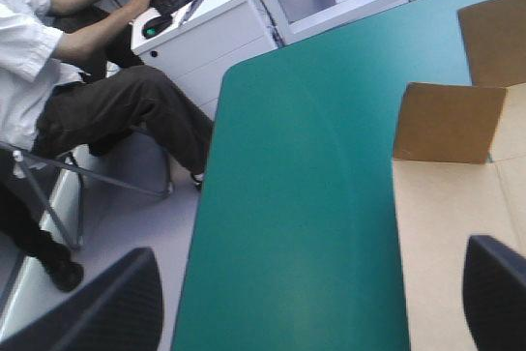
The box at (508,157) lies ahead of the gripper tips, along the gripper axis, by 31.0 cm.
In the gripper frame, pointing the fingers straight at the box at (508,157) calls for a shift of 18.8 cm to the right and 9.1 cm down.
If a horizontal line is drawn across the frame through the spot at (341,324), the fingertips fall above it.
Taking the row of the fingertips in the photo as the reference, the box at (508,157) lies above it.
